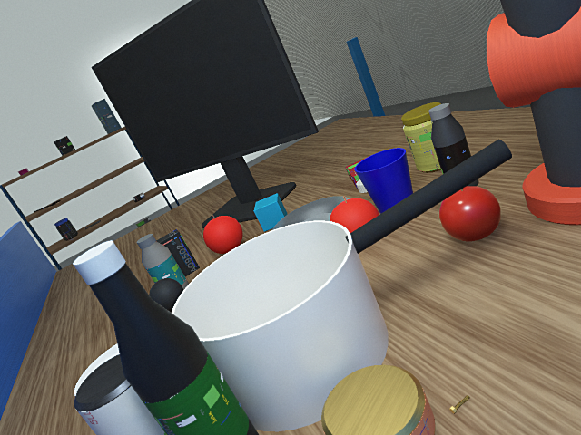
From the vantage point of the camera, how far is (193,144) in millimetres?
1065

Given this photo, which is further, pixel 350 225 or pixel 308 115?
pixel 308 115

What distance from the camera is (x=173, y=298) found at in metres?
0.709

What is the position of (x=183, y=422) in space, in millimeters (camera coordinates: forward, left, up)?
(329, 80, -154)

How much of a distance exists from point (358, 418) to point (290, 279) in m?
0.242

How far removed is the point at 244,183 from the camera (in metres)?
1.066

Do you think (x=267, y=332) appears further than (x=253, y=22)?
No

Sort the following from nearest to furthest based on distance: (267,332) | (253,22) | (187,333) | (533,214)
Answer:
(187,333)
(267,332)
(533,214)
(253,22)

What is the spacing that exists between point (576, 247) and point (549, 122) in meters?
0.137

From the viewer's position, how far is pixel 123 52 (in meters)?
1.019

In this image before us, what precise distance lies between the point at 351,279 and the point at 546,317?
6.96 inches

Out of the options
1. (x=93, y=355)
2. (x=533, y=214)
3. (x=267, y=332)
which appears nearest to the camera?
(x=267, y=332)

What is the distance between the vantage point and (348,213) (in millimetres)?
624

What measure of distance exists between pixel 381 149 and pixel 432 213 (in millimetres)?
431

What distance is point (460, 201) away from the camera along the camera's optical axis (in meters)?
0.520

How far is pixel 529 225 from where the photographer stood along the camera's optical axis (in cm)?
52.7

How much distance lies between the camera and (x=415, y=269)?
545 millimetres

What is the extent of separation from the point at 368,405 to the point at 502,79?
1.191 ft

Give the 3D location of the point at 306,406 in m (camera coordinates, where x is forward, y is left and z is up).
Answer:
(0.388, -0.014, -0.168)

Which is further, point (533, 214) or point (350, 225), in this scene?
point (350, 225)

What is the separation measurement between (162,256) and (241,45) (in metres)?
0.440

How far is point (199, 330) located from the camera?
0.485 metres

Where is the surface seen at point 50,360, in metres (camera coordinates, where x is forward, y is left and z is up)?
(0.768, 0.421, -0.251)
